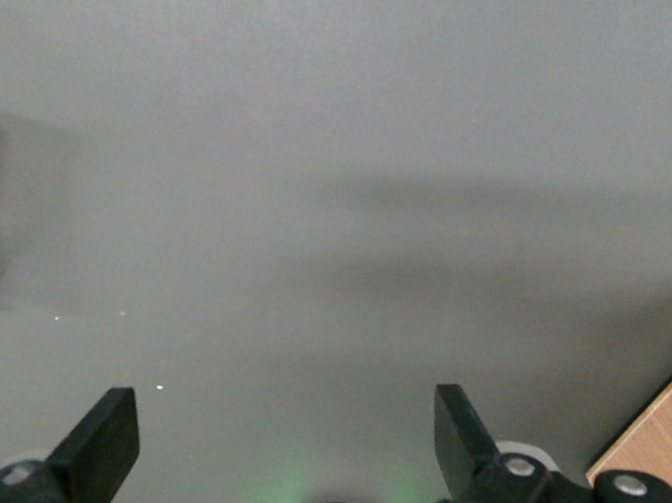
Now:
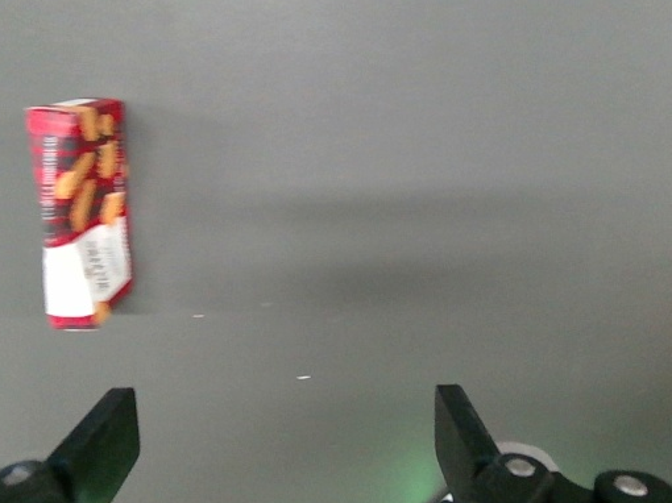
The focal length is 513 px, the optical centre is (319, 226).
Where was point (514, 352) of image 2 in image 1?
[369, 383]
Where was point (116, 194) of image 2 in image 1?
out of view
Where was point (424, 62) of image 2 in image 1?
[273, 90]
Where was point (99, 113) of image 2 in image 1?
out of view
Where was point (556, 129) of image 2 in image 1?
[409, 167]
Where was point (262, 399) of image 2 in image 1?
hidden
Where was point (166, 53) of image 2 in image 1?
[18, 61]
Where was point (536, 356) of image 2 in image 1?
[392, 390]
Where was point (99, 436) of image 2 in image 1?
on the gripper
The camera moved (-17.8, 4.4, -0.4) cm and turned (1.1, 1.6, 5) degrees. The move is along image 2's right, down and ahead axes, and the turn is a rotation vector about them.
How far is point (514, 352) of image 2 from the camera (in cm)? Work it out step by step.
Same point in image 1: (369, 383)
Lens distortion: small
Corrected for the turn = (369, 383) rotated by (-1.1, -1.6, -5) degrees = (369, 389)
Parallax in x = 369 - 514 = -145 px
Pixels from centre = 369 - 319 = 50 px
Depth = (focal length × move right - pixels from centre × move ahead) / parallax = (513 × (-17.8) - 50 × (-0.4)) / (-145) = (-9131.4 - (-20)) / (-145) = -9111.4 / (-145) = 62.8 cm
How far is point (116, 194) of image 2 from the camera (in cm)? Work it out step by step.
Same point in image 1: out of view, so can't triangulate
Estimated depth ≈ 53.2 cm
